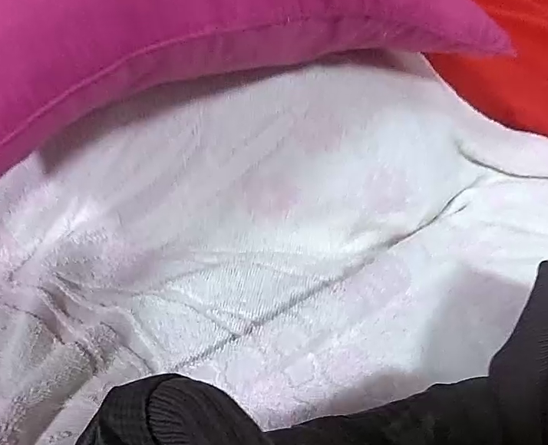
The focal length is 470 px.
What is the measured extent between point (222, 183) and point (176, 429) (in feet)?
0.593

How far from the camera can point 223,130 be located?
27.0cm

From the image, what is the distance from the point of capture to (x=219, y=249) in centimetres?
25.7

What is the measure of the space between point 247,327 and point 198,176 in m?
0.091

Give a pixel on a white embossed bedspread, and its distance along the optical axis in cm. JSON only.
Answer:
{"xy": [134, 253], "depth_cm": 24.8}

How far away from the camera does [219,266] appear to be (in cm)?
25.2

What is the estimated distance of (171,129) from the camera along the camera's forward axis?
0.874 feet

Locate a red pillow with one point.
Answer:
(542, 8)

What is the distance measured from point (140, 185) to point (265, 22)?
11.7cm

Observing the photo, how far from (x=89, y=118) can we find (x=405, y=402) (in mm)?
225

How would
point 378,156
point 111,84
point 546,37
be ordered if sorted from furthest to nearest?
1. point 546,37
2. point 378,156
3. point 111,84

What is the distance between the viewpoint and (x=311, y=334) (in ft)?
0.744

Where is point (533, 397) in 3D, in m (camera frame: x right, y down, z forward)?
(0.113, 0.065, 0.168)

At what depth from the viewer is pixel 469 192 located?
1.078 feet

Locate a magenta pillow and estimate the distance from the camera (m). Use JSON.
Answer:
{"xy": [89, 24], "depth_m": 0.157}

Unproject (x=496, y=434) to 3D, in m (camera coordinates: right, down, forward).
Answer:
(0.093, 0.078, 0.162)

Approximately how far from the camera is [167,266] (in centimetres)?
24.7

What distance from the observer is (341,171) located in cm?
28.2

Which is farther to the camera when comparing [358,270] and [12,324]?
[358,270]

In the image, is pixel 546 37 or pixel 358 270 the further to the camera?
pixel 546 37
